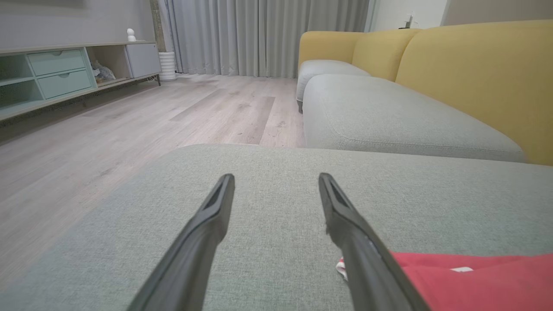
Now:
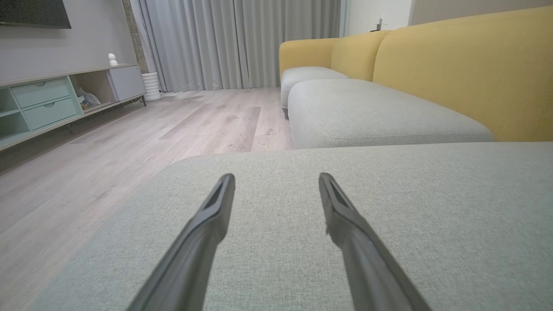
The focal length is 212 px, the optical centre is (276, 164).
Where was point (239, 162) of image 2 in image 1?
[245, 157]
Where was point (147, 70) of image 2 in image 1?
[164, 48]
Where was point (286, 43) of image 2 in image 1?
[308, 34]
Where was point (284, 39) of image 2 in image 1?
[306, 28]
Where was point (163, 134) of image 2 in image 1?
[174, 115]
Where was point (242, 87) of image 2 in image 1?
[258, 75]
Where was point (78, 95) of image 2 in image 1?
[94, 68]
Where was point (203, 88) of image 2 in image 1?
[219, 72]
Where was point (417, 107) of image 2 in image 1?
[444, 115]
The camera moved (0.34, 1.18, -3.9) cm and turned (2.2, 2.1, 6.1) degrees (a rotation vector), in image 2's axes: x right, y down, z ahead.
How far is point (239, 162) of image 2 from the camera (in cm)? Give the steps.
In image 1: (245, 157)
Lens distortion: small
Without the rotation = (245, 157) rotated by (-2.2, -2.1, -6.1) degrees = (237, 169)
Parallax in y = 169 − 162 = 7 px, too small to triangulate
Depth ≈ 39.8 cm
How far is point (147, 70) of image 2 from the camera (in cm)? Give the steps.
In image 1: (164, 48)
Lens distortion: small
Without the rotation = (164, 48) rotated by (-2.2, -2.1, -6.1) degrees = (145, 69)
Parallax in x = 145 − 147 = -2 px, too small to triangulate
Depth ≈ 278.0 cm
